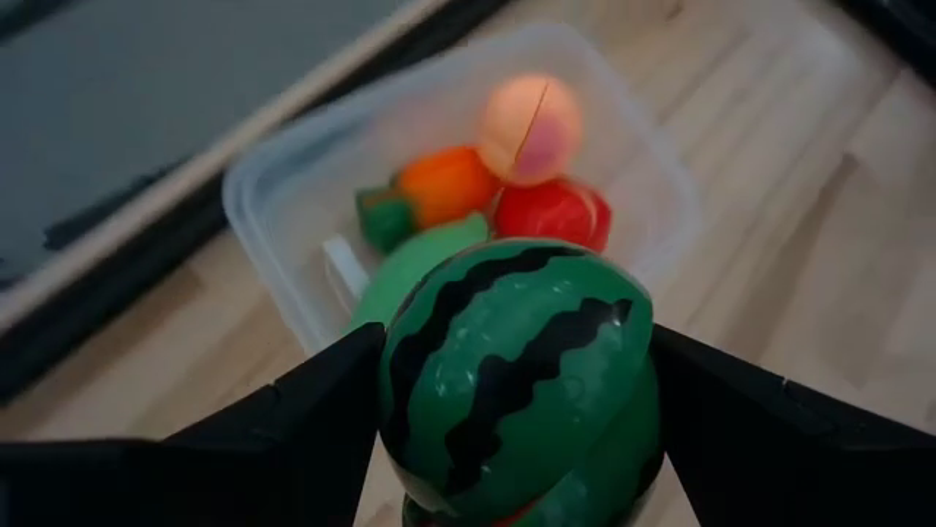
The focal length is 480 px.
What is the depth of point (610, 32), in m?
0.334
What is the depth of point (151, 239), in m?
0.226
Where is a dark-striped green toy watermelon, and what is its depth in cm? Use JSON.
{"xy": [521, 410], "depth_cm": 7.2}
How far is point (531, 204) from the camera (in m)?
0.232
